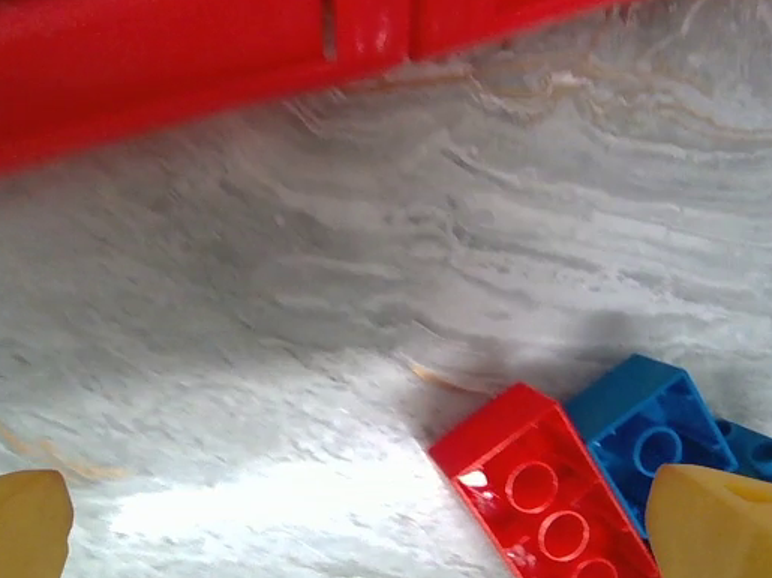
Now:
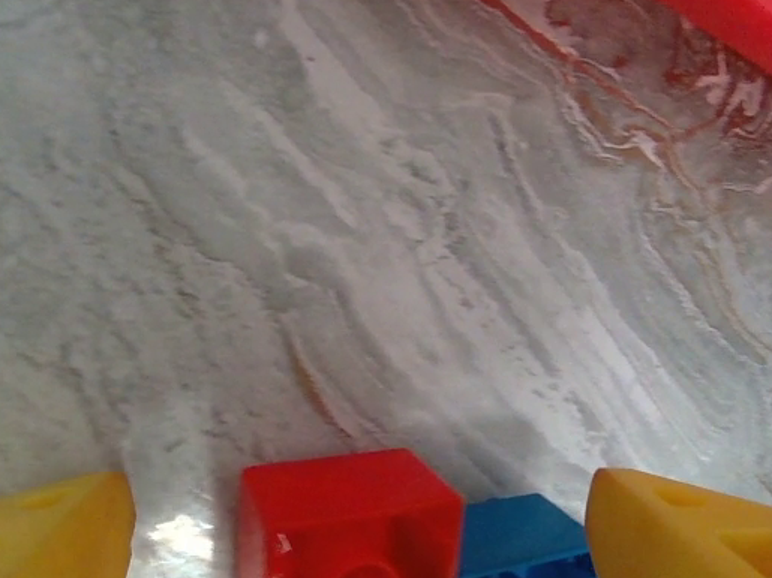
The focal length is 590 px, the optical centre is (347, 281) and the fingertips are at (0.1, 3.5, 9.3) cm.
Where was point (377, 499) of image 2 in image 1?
[508, 429]
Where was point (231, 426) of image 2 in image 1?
[405, 429]
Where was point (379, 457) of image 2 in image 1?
[503, 397]
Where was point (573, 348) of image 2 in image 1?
[602, 244]
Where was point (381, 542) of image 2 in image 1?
[526, 450]
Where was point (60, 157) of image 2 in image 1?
[229, 354]
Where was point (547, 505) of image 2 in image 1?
[640, 359]
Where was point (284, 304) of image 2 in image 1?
[390, 346]
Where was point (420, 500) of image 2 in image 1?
[534, 417]
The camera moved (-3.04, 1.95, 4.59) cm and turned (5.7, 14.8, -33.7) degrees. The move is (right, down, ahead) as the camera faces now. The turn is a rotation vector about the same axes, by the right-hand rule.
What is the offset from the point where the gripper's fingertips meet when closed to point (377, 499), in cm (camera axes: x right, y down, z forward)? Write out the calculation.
Match in image 1: (508, 429)
Lens distortion: small
Without the rotation = (508, 429) rotated by (-5.7, -14.8, 33.7) degrees = (236, 510)
Shift in x = 236 - 377 = -141 px
Pixels from centre = 236 - 347 = -111 px
Depth = (focal length × move right - pixels from centre × move ahead) / shift = (590 × (-3.04) - (-111) × 4.59) / (-141) = (-1793.6 - (-509.49)) / (-141) = -1284.11 / (-141) = 9.1 cm
Right of the camera = (x - centre x) × depth / focal length = (377 - 347) × 9.1 / 590 = 0.5 cm
Down from the camera = (y - centre y) × depth / focal length = (499 - 281) × 9.1 / 590 = 3.4 cm
Offset = (right, down, depth) - fingertips = (0.5, 3.4, 9.1) - (0.1, 3.5, 9.3) = (0.4, -0.1, -0.2) cm
Between the fingers? yes
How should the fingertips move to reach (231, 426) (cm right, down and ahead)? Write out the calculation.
Match in image 1: (405, 429)
Lens distortion: small
Without the rotation = (405, 429) rotated by (-5.7, -14.8, 33.7) degrees = (144, 458)
Shift in x = 144 - 231 = -87 px
Pixels from centre = 144 - 347 = -203 px
Depth = (focal length × move right - pixels from centre × move ahead) / shift = (590 × (-3.04) - (-203) × 4.59) / (-87) = (-1793.6 - (-931.77)) / (-87) = -861.83 / (-87) = 9.9 cm
Right of the camera = (x - centre x) × depth / focal length = (231 - 347) × 9.9 / 590 = -1.9 cm
Down from the camera = (y - centre y) × depth / focal length = (426 - 281) × 9.9 / 590 = 2.4 cm
Offset = (right, down, depth) - fingertips = (-1.9, 2.4, 9.9) - (0.1, 3.5, 9.3) = (-2.0, -1.1, 0.6) cm
Between the fingers? maybe
